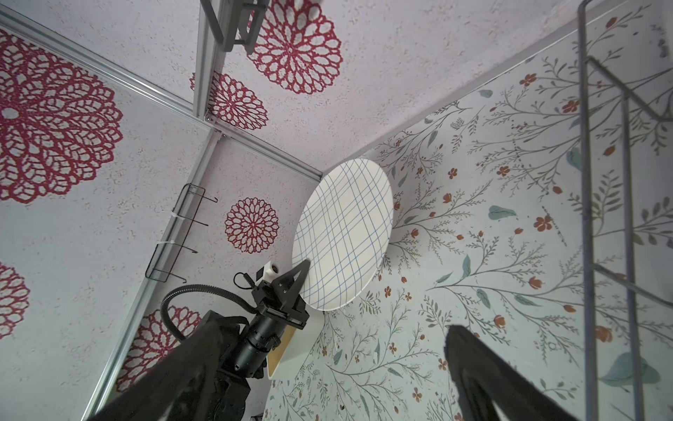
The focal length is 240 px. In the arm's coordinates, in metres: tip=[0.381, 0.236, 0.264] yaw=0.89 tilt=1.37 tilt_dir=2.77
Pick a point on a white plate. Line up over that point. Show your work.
White plate: at (344, 227)
Spot straight below the gripper: (586, 394)
Gap right in the image ≈ -0.153 m
Gap up in the image ≈ 0.207 m
Image right, in the arm's axes = (cos(yaw), sin(yaw)) = (cos(0.89), sin(0.89)) = (0.629, 0.777)
Image up, in the arm's axes = (-sin(yaw), cos(yaw)) = (-0.777, 0.629)
Move = gap right × image right + gap up × image up = -0.153 × (0.629, 0.777) + 0.207 × (-0.777, 0.629) = (-0.257, 0.011) m
Target = tip + move = (0.381, 0.236) + (-0.257, 0.011) = (0.124, 0.247) m
Distance to move = √((-0.257)² + 0.011²) = 0.257 m
Lined up before the move (within 0.02 m)? 0.257 ≥ 0.02, so no
